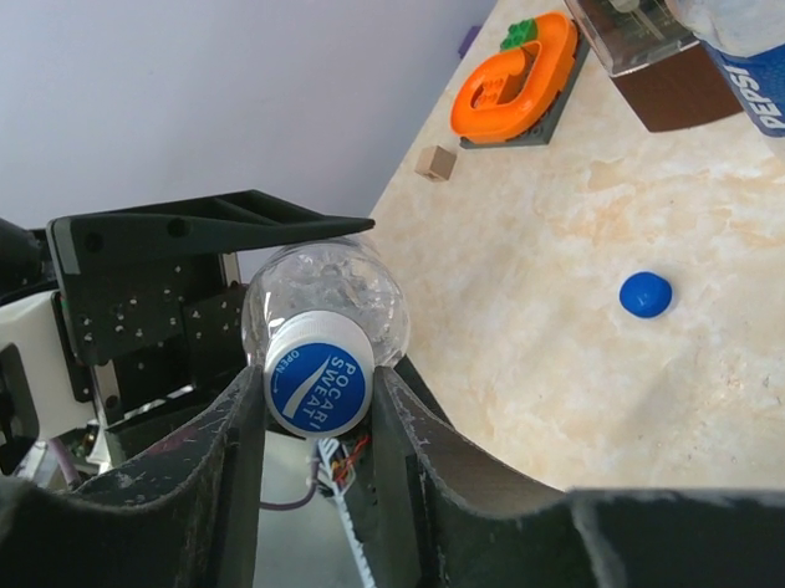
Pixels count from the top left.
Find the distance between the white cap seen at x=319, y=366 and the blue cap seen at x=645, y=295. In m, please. 0.299
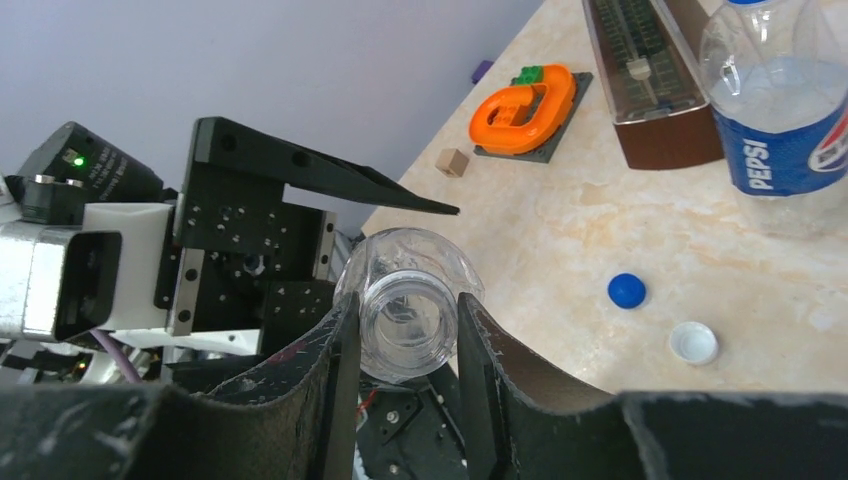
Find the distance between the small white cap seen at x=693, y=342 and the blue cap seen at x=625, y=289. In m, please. 0.067
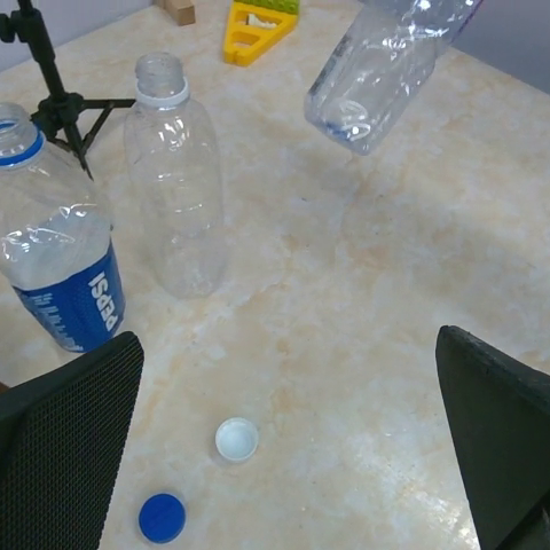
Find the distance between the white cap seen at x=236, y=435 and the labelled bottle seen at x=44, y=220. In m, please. 0.208
